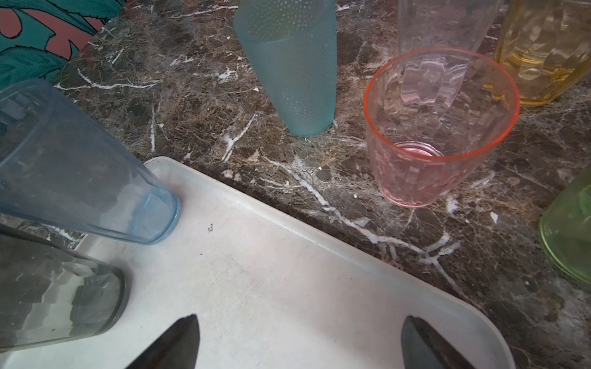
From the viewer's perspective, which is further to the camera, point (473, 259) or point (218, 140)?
point (218, 140)

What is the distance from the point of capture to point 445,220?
201 mm

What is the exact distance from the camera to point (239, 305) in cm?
20.7

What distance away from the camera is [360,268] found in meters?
0.20

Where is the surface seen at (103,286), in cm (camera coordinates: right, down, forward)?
(-17.1, 8.5, 21.5)

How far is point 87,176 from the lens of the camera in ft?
0.56

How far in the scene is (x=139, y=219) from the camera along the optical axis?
0.724ft

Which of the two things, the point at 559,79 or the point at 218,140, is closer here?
the point at 559,79

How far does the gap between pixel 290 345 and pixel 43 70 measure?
715 mm

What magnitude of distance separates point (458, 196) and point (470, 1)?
13.5 centimetres

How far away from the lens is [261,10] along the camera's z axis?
0.20 meters

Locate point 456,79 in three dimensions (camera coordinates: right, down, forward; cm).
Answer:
(11.0, -6.7, 16.7)

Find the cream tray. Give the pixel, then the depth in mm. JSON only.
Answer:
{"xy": [292, 268], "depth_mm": 210}

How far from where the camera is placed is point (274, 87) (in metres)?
0.21

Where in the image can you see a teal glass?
(288, 55)

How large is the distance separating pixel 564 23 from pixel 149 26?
1.960 ft

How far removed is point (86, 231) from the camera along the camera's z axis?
0.19 m

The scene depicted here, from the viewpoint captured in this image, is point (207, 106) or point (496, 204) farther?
point (207, 106)

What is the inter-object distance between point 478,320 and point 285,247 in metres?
0.15
